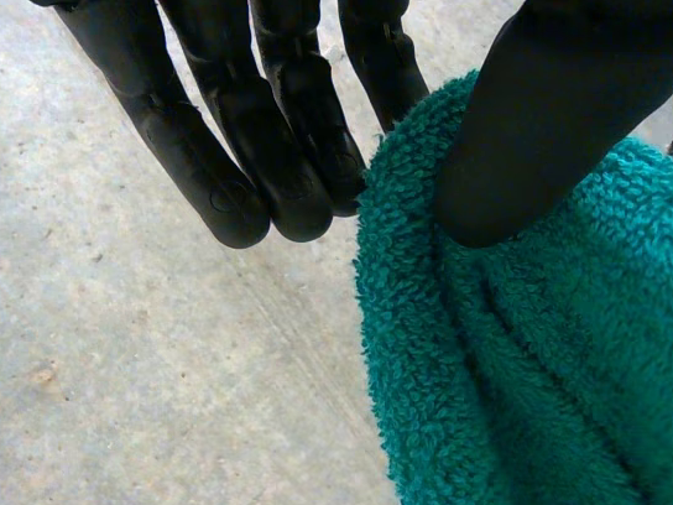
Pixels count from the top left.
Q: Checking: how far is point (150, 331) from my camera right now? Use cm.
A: Approximately 59.1cm.
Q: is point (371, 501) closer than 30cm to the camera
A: no
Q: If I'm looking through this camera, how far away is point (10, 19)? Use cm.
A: 59.1cm or so.
